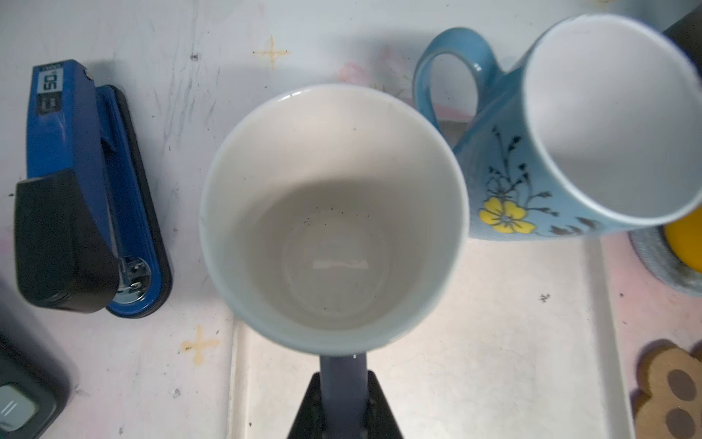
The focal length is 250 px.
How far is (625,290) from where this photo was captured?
201 mm

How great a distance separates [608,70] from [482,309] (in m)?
0.142

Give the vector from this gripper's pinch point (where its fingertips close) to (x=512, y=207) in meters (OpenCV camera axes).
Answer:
(0.077, -0.064, 0.015)

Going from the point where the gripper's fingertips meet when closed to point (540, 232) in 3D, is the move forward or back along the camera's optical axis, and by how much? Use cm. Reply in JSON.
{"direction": "forward", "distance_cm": 1.8}

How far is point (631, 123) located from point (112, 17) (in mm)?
347

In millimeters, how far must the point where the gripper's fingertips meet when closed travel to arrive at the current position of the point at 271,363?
89

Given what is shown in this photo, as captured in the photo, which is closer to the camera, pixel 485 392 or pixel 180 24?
pixel 485 392

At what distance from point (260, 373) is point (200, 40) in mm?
245

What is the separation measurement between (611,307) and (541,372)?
0.078 meters

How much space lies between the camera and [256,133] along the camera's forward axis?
87 millimetres

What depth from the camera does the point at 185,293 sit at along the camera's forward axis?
170mm

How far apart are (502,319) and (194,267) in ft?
0.746

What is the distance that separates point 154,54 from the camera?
0.640 ft

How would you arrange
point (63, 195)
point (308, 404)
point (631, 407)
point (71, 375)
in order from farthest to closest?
point (631, 407), point (71, 375), point (63, 195), point (308, 404)

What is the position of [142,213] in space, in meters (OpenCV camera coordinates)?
(-0.136, -0.017, 0.167)

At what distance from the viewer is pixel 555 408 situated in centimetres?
17.8

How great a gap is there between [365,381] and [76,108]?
0.685 ft

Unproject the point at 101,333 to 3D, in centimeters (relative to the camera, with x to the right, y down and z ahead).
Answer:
(-15.9, 5.7, 16.2)

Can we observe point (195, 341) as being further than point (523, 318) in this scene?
No

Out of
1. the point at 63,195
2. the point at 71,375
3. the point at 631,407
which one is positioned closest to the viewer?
the point at 63,195

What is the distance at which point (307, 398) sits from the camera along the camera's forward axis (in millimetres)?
75

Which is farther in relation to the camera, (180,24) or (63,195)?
(180,24)

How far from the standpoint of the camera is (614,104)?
11.7cm

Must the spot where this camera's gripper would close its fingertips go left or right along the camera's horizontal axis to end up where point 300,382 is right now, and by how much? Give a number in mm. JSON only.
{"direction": "left", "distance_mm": 27}

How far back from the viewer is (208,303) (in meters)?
0.170

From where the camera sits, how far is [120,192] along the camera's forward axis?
0.547 ft

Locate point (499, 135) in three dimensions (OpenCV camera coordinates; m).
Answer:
(0.065, -0.040, 0.101)
